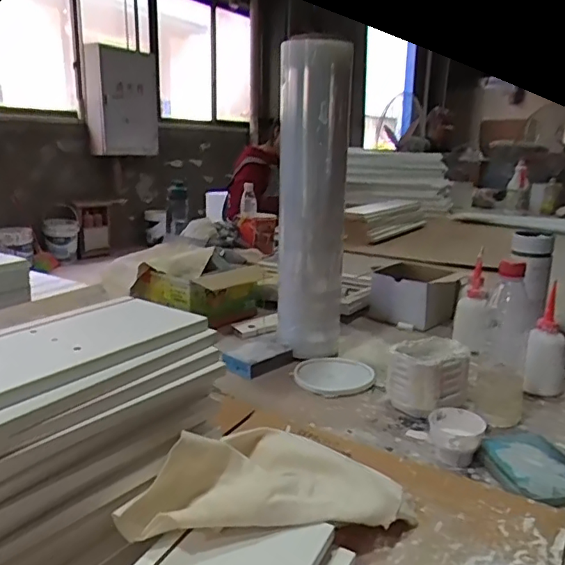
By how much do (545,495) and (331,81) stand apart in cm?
59.0

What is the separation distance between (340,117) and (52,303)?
682 mm

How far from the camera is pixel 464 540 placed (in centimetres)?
50.9

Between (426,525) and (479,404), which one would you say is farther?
(479,404)

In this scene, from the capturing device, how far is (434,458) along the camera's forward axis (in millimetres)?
641

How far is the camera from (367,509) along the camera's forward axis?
1.608 feet

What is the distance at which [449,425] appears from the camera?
0.679m

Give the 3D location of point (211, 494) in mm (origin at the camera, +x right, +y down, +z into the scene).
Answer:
(-62, 184, 471)

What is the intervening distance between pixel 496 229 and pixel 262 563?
2.416 meters

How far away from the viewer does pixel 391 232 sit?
210.2 cm

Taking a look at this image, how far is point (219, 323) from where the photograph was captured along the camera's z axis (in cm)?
108.1

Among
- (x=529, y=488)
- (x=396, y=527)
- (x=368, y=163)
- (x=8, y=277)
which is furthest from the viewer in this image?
(x=368, y=163)

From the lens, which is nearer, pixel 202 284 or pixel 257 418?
pixel 257 418

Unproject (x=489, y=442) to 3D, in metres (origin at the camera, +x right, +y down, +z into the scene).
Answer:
(0.253, 0.196, 0.663)

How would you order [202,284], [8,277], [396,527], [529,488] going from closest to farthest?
[396,527]
[529,488]
[202,284]
[8,277]

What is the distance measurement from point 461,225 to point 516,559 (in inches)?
88.37

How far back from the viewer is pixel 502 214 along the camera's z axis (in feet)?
8.553

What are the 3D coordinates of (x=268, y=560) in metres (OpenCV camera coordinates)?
(-0.011, 0.218, 0.426)

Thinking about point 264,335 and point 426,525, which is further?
point 264,335

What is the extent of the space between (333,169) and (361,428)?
37.3cm

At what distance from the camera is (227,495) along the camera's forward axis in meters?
0.468

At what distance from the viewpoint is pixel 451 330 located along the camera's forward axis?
1088mm

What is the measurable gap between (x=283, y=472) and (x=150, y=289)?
606mm
